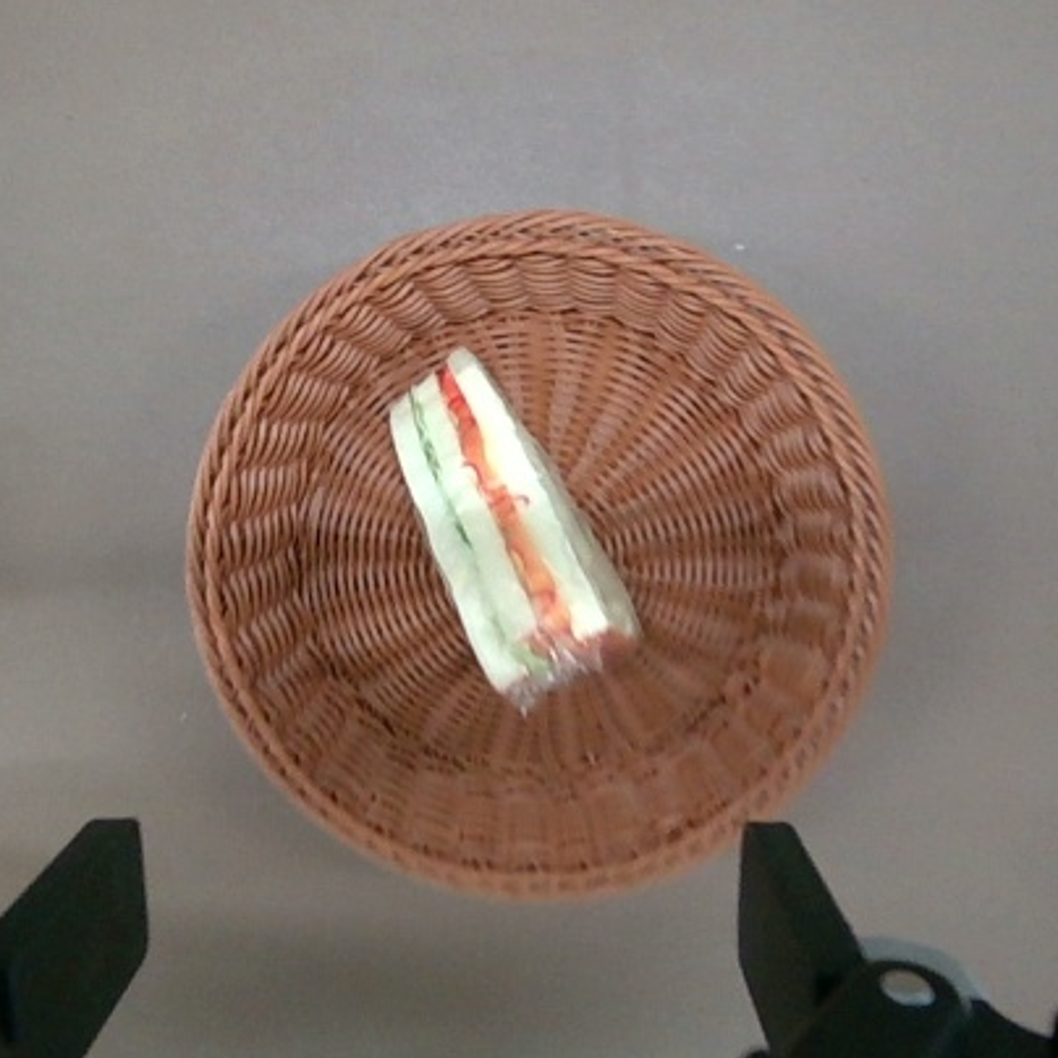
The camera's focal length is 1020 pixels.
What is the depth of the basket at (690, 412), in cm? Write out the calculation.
True span ≈ 29.1 cm
Edge pixels: (255, 750), (824, 358)
Apparent span = √((824 - 255)² + (750 - 358)²) = 691 px
Distance from the camera = focal length × true span / apparent span = 1020 × 29.1 / 691 = 43.0 cm
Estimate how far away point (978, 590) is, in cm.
47.7
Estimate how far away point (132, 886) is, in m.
0.144
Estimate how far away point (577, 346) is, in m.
0.447
